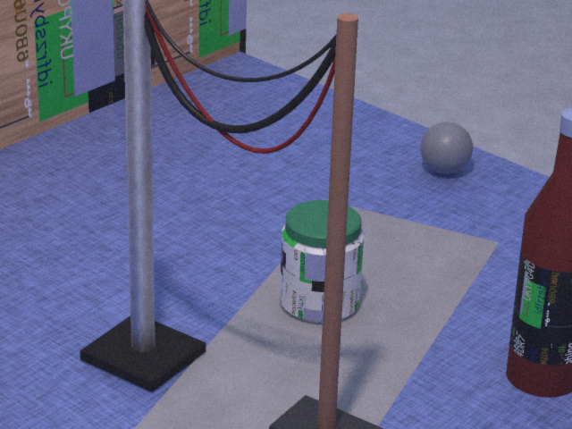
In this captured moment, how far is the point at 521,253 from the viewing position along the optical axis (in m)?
1.559

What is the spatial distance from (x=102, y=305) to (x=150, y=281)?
0.156 metres

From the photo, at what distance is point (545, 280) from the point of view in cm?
153.8

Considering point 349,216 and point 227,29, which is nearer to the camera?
point 349,216

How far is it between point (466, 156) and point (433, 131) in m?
0.051

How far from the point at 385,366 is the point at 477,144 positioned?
2409mm

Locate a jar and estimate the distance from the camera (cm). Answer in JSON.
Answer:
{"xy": [310, 261], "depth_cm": 166.6}

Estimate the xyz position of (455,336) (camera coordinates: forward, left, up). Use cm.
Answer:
(169.5, -18.2, -13.1)

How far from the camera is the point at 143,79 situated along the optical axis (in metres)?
1.475

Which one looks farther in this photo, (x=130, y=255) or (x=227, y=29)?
(x=227, y=29)

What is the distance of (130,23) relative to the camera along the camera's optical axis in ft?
4.744

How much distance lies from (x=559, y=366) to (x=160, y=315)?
433 millimetres

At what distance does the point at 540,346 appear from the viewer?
157.6 centimetres

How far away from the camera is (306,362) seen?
5.395 ft

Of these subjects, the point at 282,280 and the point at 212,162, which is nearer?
the point at 282,280

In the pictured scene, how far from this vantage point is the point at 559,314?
5.096 feet

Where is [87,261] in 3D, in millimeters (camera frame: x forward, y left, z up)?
(1806, 228, -54)

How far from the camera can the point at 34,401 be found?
5.160 ft
